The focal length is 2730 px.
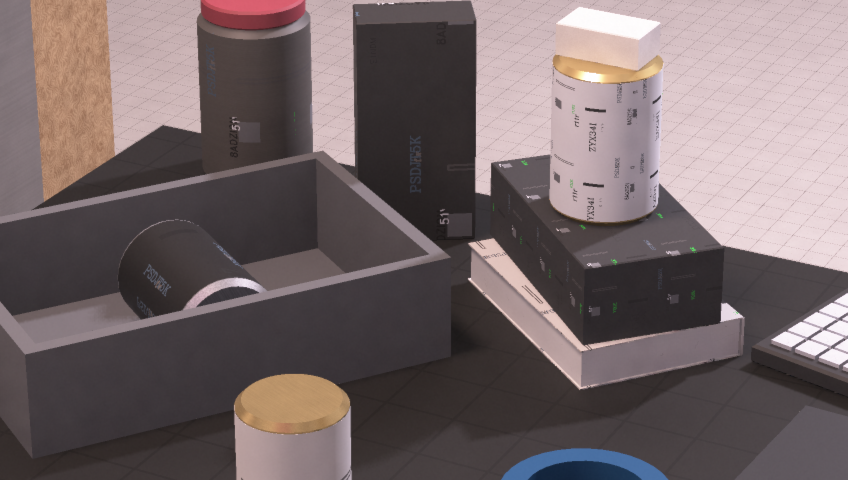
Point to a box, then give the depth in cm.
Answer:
(418, 111), 197.8 cm

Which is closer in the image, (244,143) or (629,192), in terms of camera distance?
(629,192)

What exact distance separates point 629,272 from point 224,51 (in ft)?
1.365

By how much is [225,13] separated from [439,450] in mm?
455

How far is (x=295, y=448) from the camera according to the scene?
153.2 cm

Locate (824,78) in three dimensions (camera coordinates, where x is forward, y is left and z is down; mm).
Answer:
(4076, -597, -241)

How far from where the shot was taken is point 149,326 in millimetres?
1738

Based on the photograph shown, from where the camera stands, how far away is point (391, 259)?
1.890m

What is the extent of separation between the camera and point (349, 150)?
3.838 metres

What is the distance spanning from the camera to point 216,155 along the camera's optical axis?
6.882 ft

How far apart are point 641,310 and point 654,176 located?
95 mm

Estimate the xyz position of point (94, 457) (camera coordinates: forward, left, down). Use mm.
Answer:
(1737, 209, 138)

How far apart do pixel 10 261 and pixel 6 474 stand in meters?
0.219

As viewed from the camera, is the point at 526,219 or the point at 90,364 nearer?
the point at 90,364

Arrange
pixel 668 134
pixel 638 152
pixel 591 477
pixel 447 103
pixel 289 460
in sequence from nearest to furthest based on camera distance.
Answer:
1. pixel 289 460
2. pixel 591 477
3. pixel 638 152
4. pixel 447 103
5. pixel 668 134

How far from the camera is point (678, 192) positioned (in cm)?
370.9

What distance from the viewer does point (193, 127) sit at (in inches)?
154.05

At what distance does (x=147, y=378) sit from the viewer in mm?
1753
